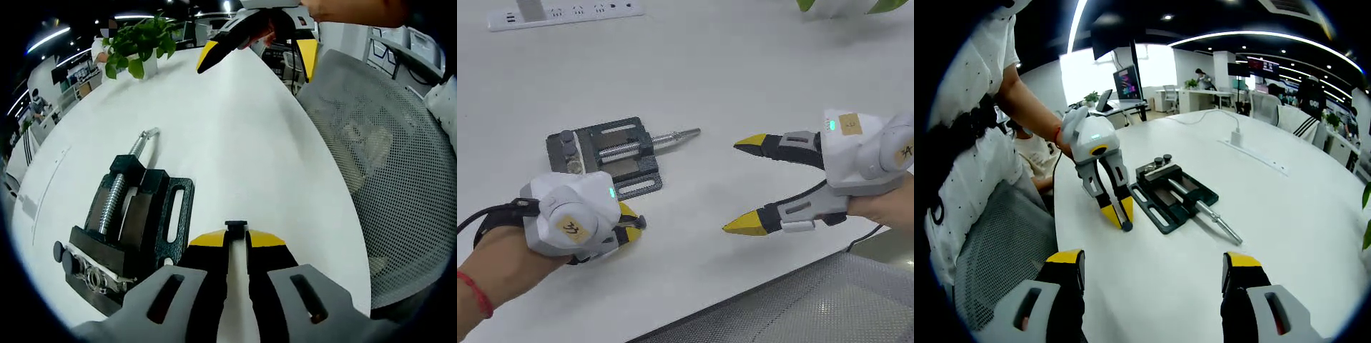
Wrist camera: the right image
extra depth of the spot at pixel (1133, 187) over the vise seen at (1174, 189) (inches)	2.3
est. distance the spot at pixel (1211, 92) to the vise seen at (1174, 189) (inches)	129.8
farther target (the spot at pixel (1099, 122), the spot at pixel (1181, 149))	spot at pixel (1181, 149)
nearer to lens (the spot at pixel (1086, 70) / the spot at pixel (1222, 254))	spot at pixel (1222, 254)
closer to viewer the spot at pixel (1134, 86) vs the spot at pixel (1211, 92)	spot at pixel (1134, 86)
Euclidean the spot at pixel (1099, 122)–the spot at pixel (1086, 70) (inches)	172.5
